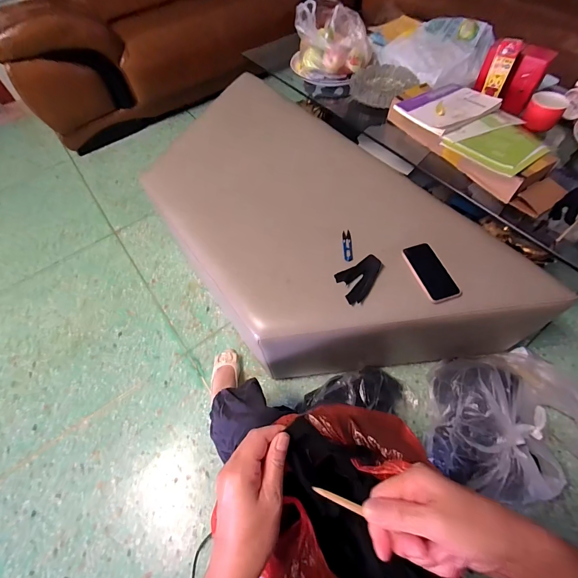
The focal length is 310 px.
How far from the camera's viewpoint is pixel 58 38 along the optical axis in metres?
1.35

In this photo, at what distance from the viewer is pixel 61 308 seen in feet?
3.82

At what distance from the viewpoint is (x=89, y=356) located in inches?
41.52

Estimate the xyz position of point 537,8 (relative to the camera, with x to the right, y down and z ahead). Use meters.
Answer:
(1.332, -1.505, 1.665)

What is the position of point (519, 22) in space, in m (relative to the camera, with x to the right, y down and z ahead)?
(1.268, -1.464, 1.709)

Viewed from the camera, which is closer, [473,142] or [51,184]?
[473,142]

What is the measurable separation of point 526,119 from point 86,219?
5.736 feet

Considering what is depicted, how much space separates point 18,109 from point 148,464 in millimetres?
2484

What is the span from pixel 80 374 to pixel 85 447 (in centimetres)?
23.3

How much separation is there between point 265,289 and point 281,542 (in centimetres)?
50.9

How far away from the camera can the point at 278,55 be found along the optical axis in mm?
1532

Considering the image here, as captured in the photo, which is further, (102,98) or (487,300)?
(102,98)

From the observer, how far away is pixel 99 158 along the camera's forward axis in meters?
1.67

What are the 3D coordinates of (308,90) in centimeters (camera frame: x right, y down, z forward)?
(8.6, -88.8, 139.4)

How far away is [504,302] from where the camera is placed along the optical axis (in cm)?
70.9

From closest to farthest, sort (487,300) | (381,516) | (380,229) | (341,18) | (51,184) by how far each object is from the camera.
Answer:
(381,516), (487,300), (380,229), (341,18), (51,184)

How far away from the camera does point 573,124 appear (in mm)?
997

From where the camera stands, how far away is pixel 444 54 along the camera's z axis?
1.04 m

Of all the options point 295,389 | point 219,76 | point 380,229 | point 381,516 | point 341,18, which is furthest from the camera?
point 219,76

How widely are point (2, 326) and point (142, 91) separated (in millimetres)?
1391

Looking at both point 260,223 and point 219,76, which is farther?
point 219,76

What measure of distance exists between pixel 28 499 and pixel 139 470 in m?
0.29

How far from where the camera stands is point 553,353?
107.9cm
